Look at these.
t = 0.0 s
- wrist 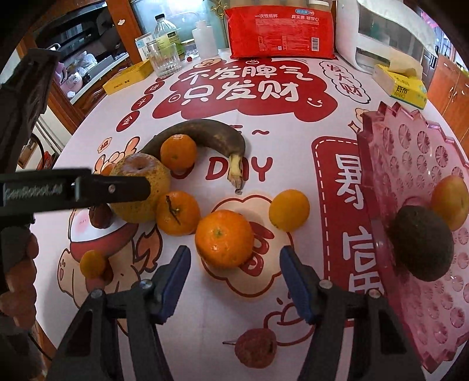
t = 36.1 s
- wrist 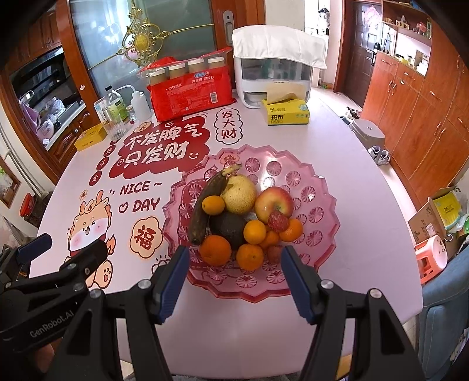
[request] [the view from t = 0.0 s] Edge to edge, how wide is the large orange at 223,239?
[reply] 44 millimeters
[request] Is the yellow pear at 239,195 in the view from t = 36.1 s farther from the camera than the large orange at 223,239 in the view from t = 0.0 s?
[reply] yes
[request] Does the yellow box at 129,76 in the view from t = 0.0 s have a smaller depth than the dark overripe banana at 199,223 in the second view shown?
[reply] no
